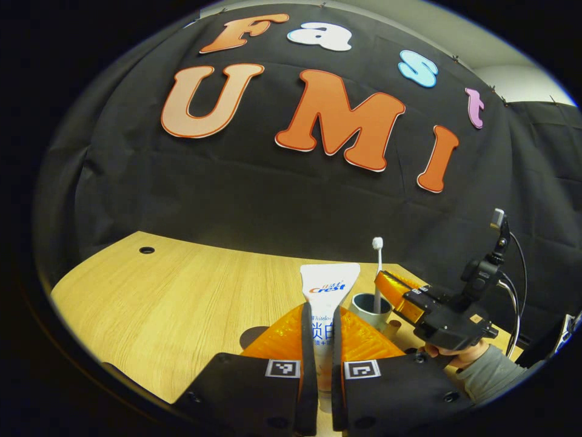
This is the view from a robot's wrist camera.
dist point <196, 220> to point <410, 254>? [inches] 35.7 inches
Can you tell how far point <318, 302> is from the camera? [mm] 124 millimeters
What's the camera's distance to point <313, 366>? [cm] 6.0 centimeters
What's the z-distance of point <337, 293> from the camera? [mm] 130 millimeters
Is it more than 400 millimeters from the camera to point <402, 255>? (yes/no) yes
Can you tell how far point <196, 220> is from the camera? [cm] 58.2 centimeters
